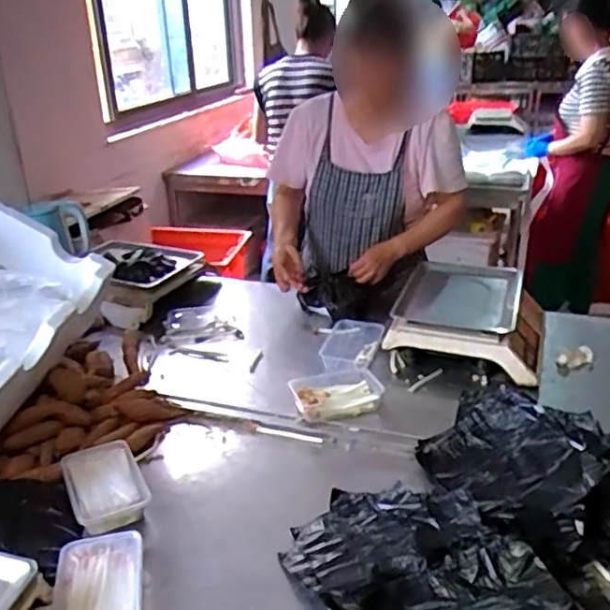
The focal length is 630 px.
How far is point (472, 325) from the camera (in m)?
1.316
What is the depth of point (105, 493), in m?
0.982
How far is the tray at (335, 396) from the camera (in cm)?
121.2
